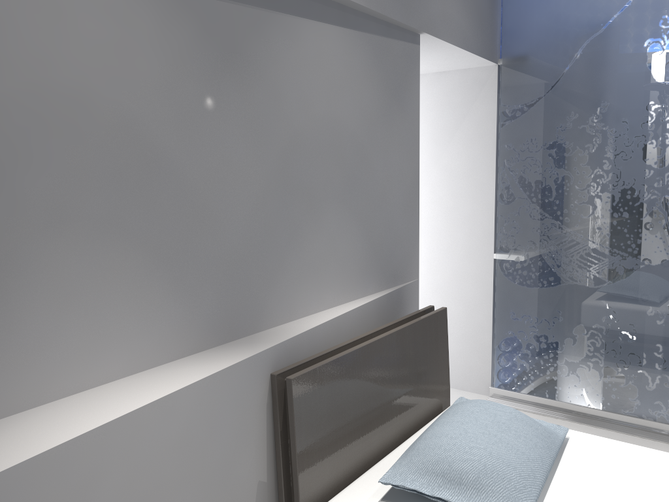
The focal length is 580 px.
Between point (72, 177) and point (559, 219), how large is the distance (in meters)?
2.65

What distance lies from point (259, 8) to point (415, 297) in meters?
1.47

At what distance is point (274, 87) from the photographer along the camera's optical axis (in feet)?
5.99

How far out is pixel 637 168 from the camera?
2964 mm

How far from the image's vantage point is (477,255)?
3.55 meters

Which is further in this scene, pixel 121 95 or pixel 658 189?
pixel 658 189

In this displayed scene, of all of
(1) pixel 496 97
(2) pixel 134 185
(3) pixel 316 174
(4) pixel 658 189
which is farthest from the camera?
(1) pixel 496 97

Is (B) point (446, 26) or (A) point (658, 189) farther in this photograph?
(A) point (658, 189)

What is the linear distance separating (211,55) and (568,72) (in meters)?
2.22

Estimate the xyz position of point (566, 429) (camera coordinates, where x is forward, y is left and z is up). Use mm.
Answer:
(2103, -843, -649)

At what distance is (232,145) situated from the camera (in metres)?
1.70

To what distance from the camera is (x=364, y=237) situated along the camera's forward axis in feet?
7.57

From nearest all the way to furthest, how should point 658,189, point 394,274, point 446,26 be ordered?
point 394,274, point 446,26, point 658,189

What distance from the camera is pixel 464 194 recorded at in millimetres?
3551

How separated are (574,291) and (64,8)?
2.84m

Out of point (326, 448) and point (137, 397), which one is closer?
point (137, 397)

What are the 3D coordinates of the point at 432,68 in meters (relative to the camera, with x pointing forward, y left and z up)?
(3.43, -0.58, 1.08)

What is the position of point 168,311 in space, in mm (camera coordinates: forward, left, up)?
(1550, 443, -162)

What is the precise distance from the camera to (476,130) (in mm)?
3459

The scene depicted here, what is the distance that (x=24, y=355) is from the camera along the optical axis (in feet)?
4.09

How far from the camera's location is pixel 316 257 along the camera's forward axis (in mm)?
2063

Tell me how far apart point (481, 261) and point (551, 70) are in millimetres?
1149

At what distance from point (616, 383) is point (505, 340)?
24.9 inches
